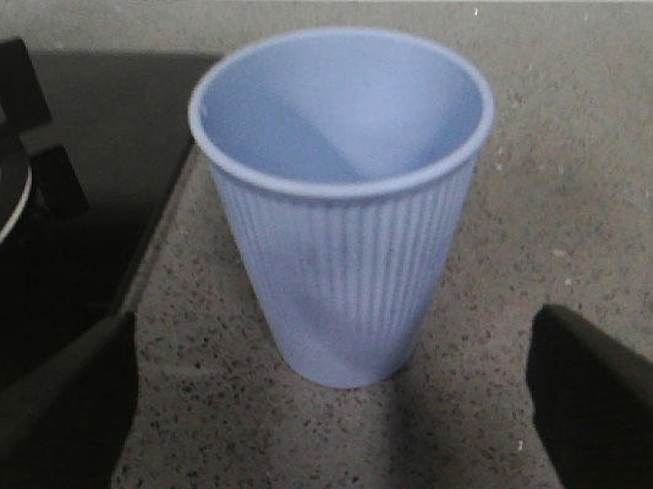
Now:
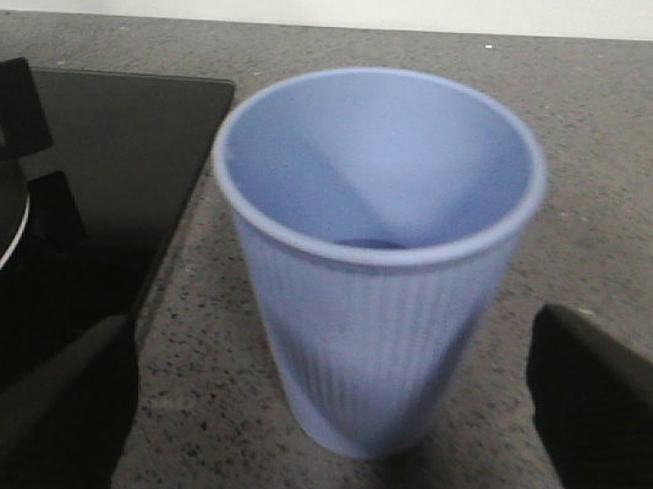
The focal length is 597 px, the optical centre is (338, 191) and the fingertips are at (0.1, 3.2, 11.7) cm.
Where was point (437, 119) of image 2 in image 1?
[401, 74]
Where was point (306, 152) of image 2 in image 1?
[280, 108]
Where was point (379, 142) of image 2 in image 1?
[349, 97]
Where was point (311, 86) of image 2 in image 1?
[283, 48]
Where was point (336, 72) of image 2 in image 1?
[307, 34]
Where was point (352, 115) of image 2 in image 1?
[322, 73]
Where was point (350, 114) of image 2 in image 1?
[320, 72]
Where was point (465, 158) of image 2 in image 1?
[428, 107]
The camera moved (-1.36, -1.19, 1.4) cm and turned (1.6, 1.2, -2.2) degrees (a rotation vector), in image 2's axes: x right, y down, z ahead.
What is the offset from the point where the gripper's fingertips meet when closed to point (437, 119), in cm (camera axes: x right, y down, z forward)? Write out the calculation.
In image 1: (401, 74)
Lens distortion: small
Corrected for the turn = (401, 74) rotated by (-1.6, -1.2, 2.2) degrees = (392, 94)
Disparity in x = 392 - 437 = -45 px
Pixels from centre = 392 - 338 = 54 px
Depth = (focal length * move right - pixels from centre * move ahead) / disparity = (597 * (-1.36) - 54 * 1.4) / (-45) = (-811.92 - 75.6) / (-45) = -887.52 / (-45) = 19.7 cm
Right of the camera = (x - centre x) * depth / focal length = (437 - 338) * 19.7 / 597 = 3.3 cm
Down from the camera = (y - centre y) * depth / focal length = (119 - 191) * 19.7 / 597 = -2.4 cm
From the fingertips = (right, down, depth) - fingertips = (3.3, -2.4, 19.7) - (0.1, 3.2, 11.7) = (3.2, -5.6, 8.0) cm
Between the fingers? no
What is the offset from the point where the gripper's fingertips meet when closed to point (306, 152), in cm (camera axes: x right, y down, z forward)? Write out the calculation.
In image 1: (280, 108)
Lens distortion: small
Corrected for the turn = (280, 108) rotated by (-1.6, -1.2, 2.2) degrees = (270, 122)
Disparity in x = 270 - 306 = -36 px
Pixels from centre = 270 - 338 = -68 px
Depth = (focal length * move right - pixels from centre * move ahead) / disparity = (597 * (-1.36) - (-68) * 1.4) / (-36) = (-811.92 - (-95.2)) / (-36) = -716.72 / (-36) = 19.9 cm
Right of the camera = (x - centre x) * depth / focal length = (306 - 338) * 19.9 / 597 = -1.1 cm
Down from the camera = (y - centre y) * depth / focal length = (152 - 191) * 19.9 / 597 = -1.3 cm
From the fingertips = (right, down, depth) - fingertips = (-1.1, -1.3, 19.9) - (0.1, 3.2, 11.7) = (-1.2, -4.5, 8.2) cm
Between the fingers? no
